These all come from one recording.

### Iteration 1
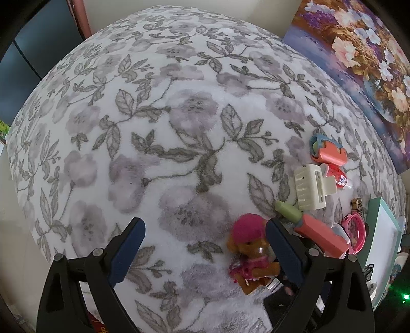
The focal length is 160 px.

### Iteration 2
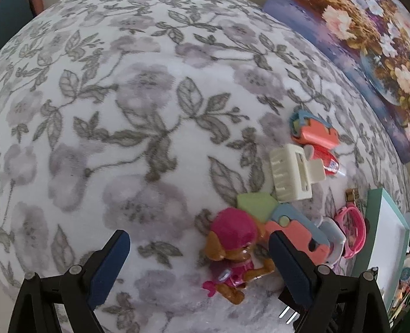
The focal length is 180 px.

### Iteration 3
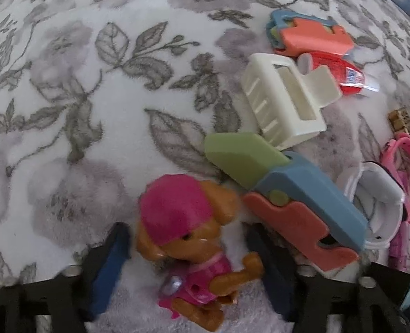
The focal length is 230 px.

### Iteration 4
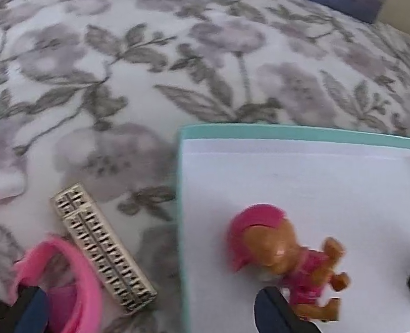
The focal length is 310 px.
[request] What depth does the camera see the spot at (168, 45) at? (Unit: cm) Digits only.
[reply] 24.8
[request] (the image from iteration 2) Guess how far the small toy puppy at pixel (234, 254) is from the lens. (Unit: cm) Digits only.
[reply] 11.0
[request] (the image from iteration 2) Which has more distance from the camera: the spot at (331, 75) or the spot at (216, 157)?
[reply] spot at (331, 75)
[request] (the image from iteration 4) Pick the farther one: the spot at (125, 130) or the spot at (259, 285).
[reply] spot at (125, 130)
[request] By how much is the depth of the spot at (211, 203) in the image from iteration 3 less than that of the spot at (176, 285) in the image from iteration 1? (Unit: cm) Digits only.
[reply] 4.3
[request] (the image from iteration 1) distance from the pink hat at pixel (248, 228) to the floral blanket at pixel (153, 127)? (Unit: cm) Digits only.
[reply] 14.9
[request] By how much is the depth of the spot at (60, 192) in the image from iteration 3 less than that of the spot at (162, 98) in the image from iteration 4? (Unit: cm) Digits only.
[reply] 10.4
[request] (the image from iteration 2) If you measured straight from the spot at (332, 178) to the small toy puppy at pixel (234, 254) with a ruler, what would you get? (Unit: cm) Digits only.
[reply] 17.4
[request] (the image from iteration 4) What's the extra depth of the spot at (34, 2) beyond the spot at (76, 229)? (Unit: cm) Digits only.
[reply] 10.0
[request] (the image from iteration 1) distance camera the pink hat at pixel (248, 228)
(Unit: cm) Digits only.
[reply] 13.3
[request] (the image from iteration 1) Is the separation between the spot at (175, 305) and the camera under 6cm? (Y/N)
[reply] N.
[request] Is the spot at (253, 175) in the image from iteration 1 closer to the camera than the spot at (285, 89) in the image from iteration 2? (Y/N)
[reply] Y.
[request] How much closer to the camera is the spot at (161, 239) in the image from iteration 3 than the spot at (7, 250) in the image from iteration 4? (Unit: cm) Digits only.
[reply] 6.7
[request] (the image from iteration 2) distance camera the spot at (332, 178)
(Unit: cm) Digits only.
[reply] 19.3
